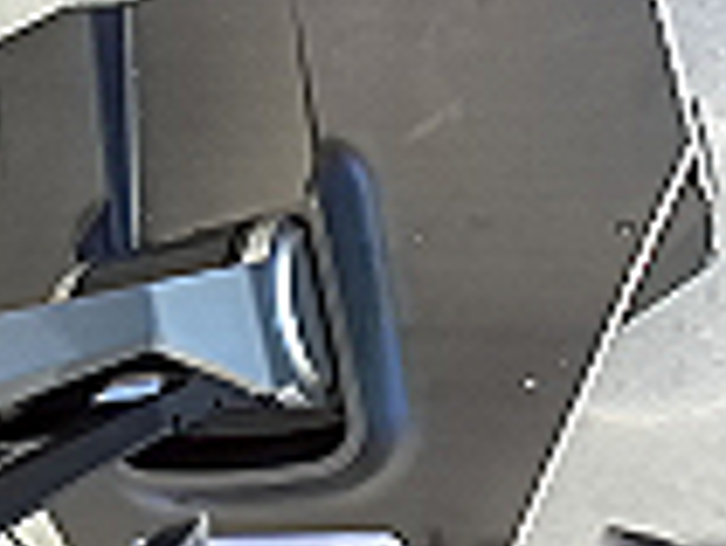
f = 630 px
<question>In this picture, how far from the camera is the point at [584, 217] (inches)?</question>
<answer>15.2 inches.</answer>
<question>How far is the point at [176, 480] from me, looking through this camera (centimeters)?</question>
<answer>44.4 centimeters.</answer>
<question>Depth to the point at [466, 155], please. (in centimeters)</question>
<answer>40.8 centimeters.</answer>
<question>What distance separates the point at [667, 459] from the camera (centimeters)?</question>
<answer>66.2 centimeters.</answer>
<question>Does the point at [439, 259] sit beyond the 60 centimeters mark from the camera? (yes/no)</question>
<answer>No.</answer>
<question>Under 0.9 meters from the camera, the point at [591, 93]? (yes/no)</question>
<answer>Yes.</answer>
